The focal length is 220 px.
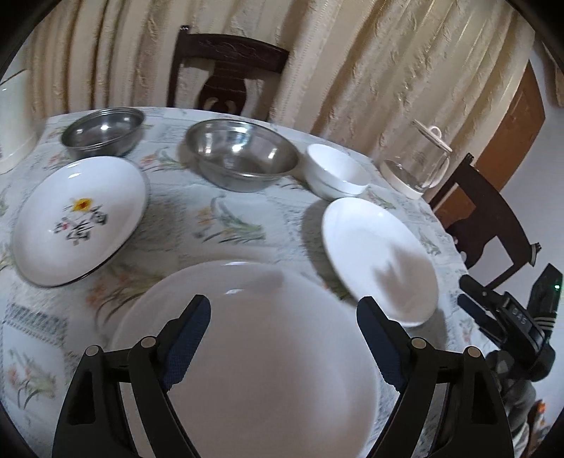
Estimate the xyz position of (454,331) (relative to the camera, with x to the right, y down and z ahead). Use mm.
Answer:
(286, 156, 253)

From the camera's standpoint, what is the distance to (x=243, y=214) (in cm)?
25.6

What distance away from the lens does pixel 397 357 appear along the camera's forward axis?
0.208 ft

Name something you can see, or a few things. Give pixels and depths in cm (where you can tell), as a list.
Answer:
- large plain white plate [254,352]: 15.9 cm
- smaller steel bowl [104,132]
- smaller white plate [377,257]: 29.3 cm
- big steel bowl [241,155]: 31.5 cm
- white bowl [337,171]
- flower-printed white plate [79,218]

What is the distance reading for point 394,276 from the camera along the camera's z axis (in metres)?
0.282

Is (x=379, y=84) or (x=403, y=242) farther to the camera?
(x=379, y=84)

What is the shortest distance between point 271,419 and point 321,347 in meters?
0.078

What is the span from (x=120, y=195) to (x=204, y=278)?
150 mm

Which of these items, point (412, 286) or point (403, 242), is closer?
point (412, 286)

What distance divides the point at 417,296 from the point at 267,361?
8.96 inches

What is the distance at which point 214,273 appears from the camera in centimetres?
16.7

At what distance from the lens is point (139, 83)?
474 mm

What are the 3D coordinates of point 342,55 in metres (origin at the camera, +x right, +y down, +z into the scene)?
(0.168, -0.515, 0.433)

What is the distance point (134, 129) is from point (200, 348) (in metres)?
0.280

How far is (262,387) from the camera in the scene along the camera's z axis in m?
0.143

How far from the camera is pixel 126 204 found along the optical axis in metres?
0.188

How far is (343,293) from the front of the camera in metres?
0.232

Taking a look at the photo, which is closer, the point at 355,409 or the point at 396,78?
the point at 355,409
